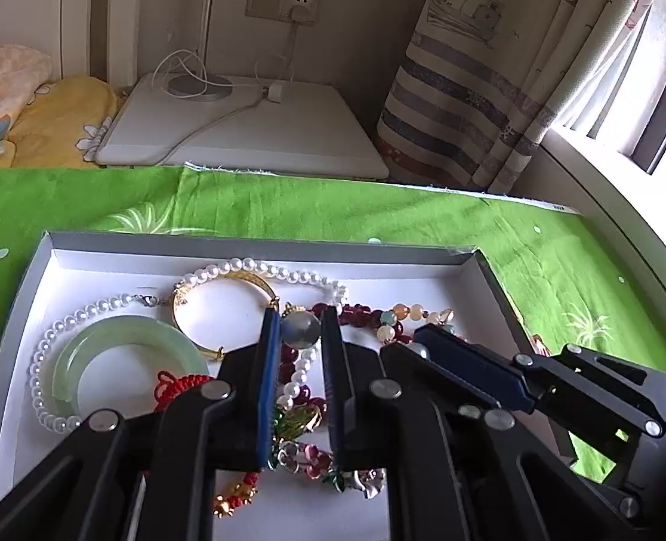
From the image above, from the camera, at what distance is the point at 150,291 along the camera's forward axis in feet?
0.638

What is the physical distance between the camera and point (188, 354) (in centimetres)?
16.3

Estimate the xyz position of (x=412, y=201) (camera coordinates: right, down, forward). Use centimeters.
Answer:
(7.5, -6.3, 33.5)

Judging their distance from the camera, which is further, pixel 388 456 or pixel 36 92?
pixel 36 92

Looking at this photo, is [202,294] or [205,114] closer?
[202,294]

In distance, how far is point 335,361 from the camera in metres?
0.096

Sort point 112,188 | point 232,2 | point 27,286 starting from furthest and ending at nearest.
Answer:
point 232,2 > point 112,188 > point 27,286

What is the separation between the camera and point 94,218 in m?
0.219

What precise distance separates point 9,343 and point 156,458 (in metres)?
0.134

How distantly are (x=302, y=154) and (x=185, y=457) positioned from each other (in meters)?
0.614

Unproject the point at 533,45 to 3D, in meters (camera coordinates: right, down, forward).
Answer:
(0.376, -0.389, 0.500)

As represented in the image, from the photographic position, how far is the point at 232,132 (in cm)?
61.3

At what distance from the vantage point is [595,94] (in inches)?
19.49

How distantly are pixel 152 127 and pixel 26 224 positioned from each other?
0.452m

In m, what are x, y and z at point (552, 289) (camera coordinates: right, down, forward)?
(0.210, 0.023, 0.306)

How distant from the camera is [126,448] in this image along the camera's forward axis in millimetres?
64

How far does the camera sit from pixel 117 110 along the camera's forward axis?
626 mm

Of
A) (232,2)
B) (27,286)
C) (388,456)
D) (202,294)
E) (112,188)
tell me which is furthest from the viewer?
(232,2)

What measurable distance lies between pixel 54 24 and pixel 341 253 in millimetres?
905

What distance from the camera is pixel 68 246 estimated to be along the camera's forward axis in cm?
17.4

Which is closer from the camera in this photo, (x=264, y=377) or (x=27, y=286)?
(x=264, y=377)

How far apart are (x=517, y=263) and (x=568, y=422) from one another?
0.232m

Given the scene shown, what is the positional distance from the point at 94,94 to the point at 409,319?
31.12 inches
